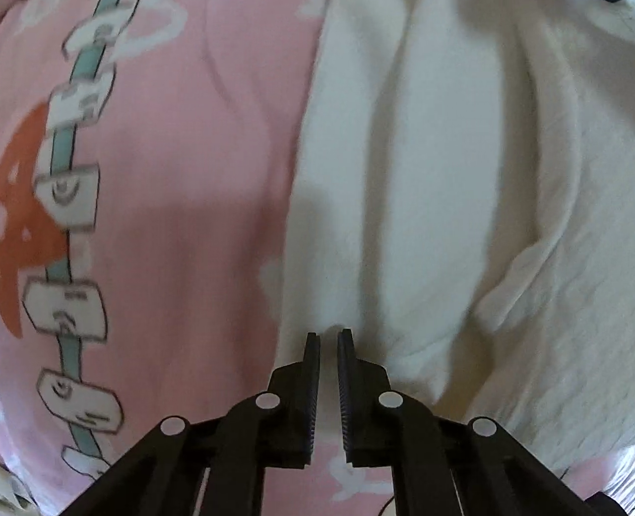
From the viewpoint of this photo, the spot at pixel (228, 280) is 11.7 cm away.
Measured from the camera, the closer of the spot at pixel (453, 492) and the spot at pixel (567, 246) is the spot at pixel (453, 492).
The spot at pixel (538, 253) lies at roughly 10.8 cm from the camera.
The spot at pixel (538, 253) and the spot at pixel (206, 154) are 14.7 cm apart.
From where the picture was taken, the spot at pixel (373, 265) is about 11.4 cm away.
